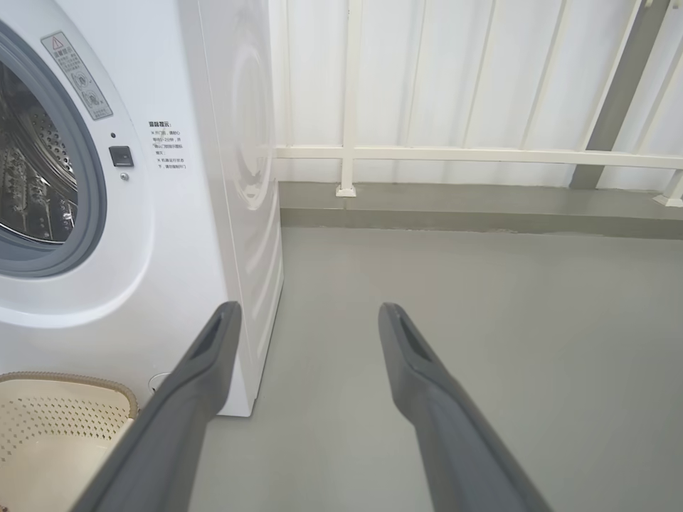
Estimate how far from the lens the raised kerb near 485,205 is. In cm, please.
118.6 cm
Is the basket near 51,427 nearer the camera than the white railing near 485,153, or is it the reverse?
the basket
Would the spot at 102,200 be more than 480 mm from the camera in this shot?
no
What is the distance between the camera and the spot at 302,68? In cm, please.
101.7 cm
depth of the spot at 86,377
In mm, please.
478 mm
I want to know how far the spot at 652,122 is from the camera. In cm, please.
107.3 cm
